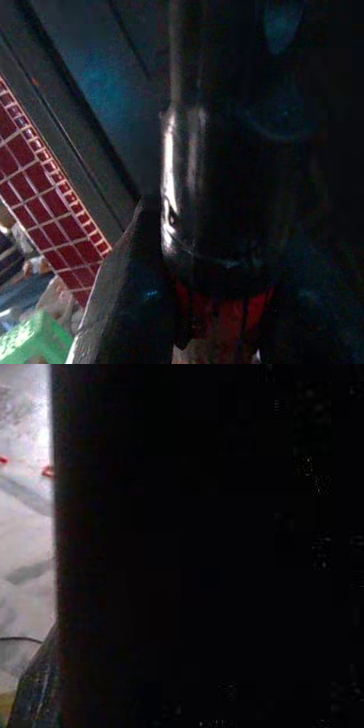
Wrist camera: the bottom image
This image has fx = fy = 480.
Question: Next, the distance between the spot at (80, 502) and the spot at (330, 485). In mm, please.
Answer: I'd say 28 mm.

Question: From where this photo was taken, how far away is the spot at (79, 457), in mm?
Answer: Depth: 49 mm.

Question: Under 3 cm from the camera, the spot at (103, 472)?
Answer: no

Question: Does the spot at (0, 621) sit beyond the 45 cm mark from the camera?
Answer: yes

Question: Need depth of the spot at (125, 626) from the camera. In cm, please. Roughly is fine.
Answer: Roughly 6 cm from the viewpoint.

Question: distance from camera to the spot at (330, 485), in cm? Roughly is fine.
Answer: Somewhere near 6 cm.

